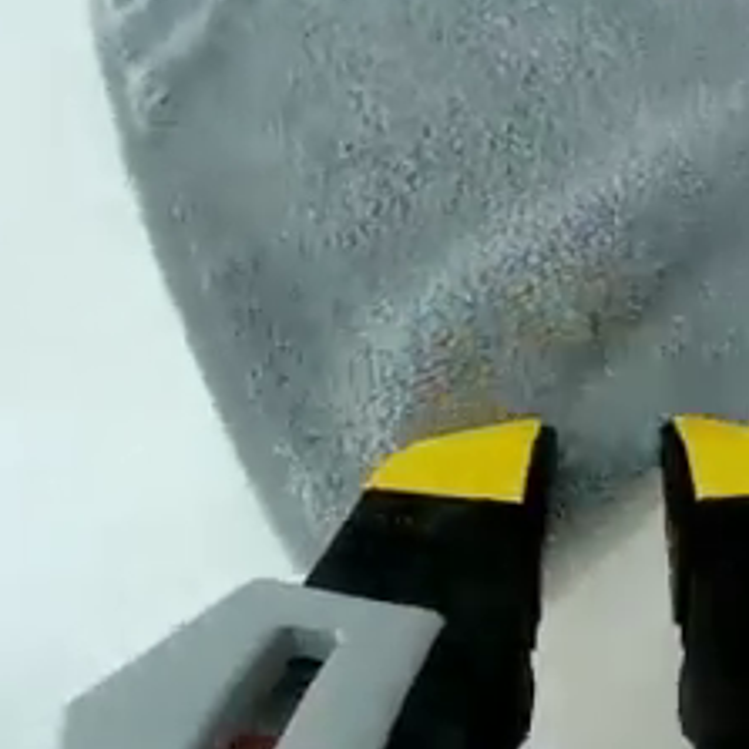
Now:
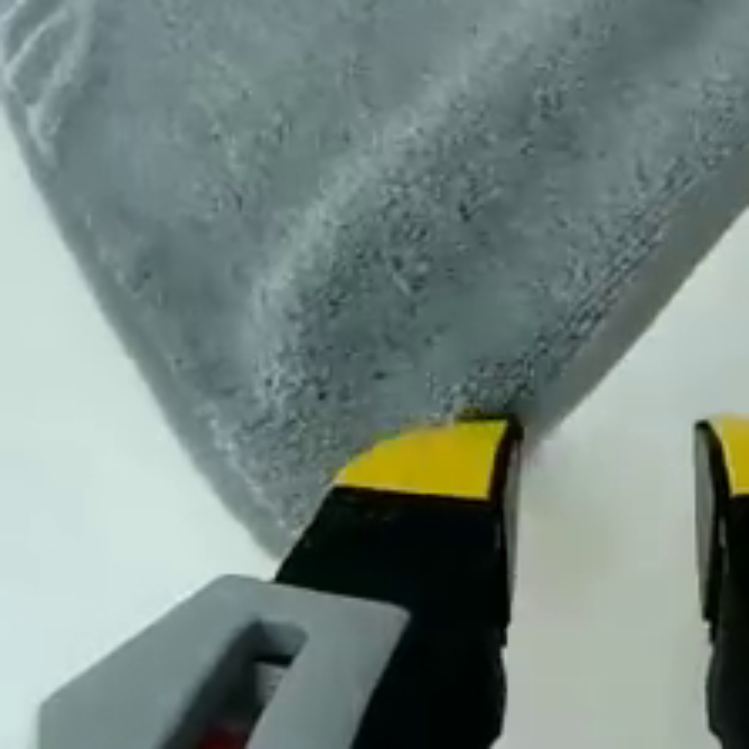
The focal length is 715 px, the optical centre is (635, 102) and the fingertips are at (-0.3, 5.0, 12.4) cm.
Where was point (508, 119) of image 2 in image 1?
[654, 235]
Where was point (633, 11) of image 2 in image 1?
out of view
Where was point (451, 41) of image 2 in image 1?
[608, 138]
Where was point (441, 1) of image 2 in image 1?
[603, 93]
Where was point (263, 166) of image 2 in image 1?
[387, 211]
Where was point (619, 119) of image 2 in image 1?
out of view
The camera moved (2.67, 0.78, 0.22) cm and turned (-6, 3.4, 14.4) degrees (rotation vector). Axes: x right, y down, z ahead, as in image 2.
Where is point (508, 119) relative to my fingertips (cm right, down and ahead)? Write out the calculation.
Match in image 1: (654, 235)
Lens distortion: small
With the camera's turn undone = (654, 235) rotated by (6, -3.4, -14.4) degrees = (635, 156)
Parallax in x = 635 − 508 = 127 px
Pixels from centre = 635 − 635 = 0 px
Depth = (focal length × move right − pixels from centre × move ahead) ÷ parallax = (715 × 2.67 − 0 × 0.22) ÷ 127 = (1909.05 − 0) ÷ 127 = 1909.05 ÷ 127 = 15.0 cm
Right of the camera = (x − centre x) × depth ÷ focal length = (508 − 635) × 15.0 ÷ 715 = -2.7 cm
Down from the camera = (y − centre y) × depth ÷ focal length = (119 − 102) × 15.0 ÷ 715 = 0.4 cm
Offset = (right, down, depth) − fingertips = (-2.7, 0.4, 15.0) − (-0.3, 5.0, 12.4) = (-2.4, -4.6, 2.6) cm
Is that point where the fingertips would close? no
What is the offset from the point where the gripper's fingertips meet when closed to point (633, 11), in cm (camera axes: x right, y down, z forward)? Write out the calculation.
Match in image 1: out of view, so can't triangulate
Depth ≈ 16.7 cm
Right of the camera = (x − centre x) × depth ÷ focal length = (633 − 635) × 16.7 ÷ 715 = 0.0 cm
Down from the camera = (y − centre y) × depth ÷ focal length = (11 − 102) × 16.7 ÷ 715 = -2.1 cm
Offset = (right, down, depth) − fingertips = (0.0, -2.1, 16.7) − (-0.3, 5.0, 12.4) = (0.3, -7.1, 4.3) cm
Is that point where the fingertips would close? no
